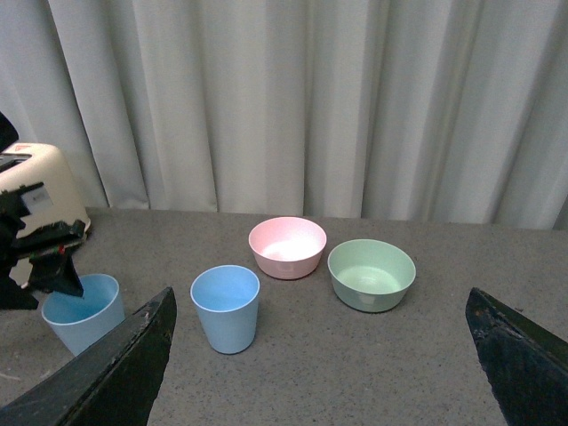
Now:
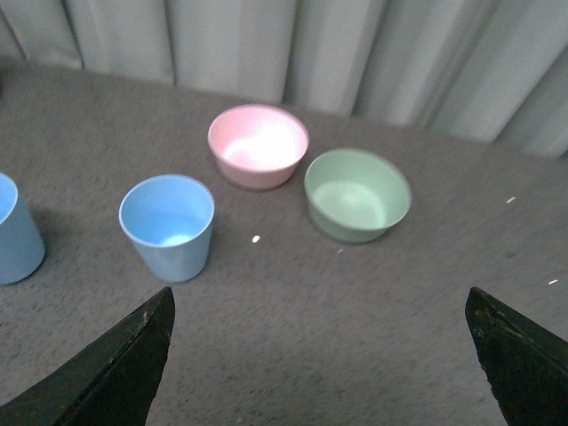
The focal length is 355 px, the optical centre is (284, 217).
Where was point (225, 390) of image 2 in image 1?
out of view
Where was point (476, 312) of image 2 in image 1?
on the gripper
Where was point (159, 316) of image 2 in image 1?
on the gripper
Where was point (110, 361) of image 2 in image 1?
on the gripper
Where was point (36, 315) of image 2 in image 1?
hidden
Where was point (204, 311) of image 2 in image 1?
[254, 375]
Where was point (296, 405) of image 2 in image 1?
out of view
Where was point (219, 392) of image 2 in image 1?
out of view
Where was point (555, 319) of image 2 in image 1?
out of view
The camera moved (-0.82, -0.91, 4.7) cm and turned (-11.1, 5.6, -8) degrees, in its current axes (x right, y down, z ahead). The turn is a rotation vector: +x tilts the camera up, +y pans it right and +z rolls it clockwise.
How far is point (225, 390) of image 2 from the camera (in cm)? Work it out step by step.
Same point in image 1: out of view, so can't triangulate
Estimated depth ≈ 31.3 cm
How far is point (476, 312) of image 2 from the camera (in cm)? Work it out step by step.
Same point in image 1: it moves with the camera, so can't triangulate
Estimated depth ≈ 9.4 cm
